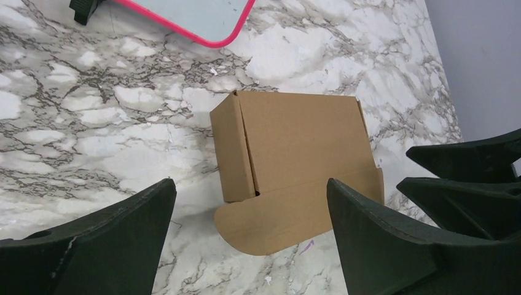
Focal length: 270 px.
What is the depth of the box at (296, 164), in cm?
25.7
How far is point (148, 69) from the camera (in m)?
0.24
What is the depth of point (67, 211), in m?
0.19
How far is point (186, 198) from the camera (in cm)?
23.9
